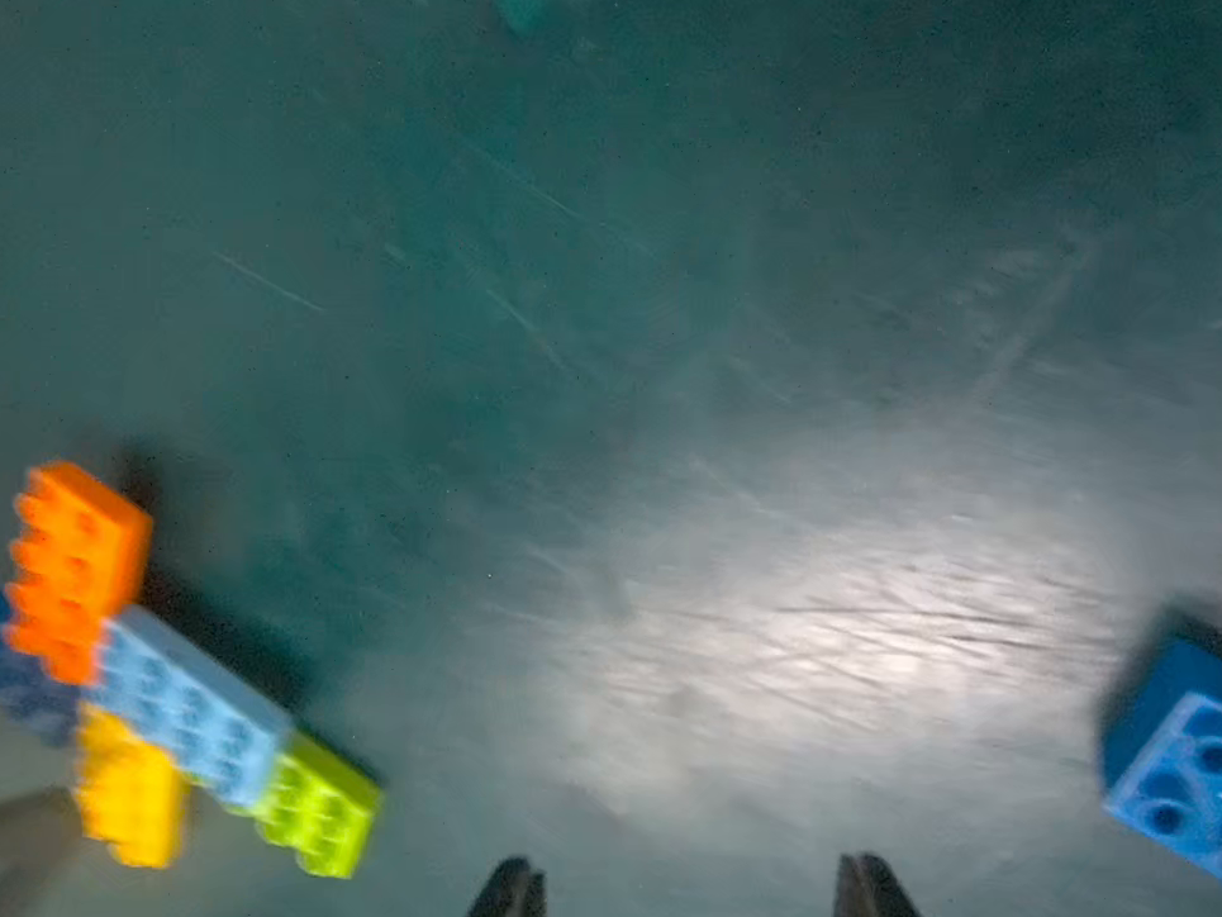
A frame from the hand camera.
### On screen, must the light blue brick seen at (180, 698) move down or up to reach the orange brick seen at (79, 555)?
up

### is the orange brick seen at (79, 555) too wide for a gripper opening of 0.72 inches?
Yes.

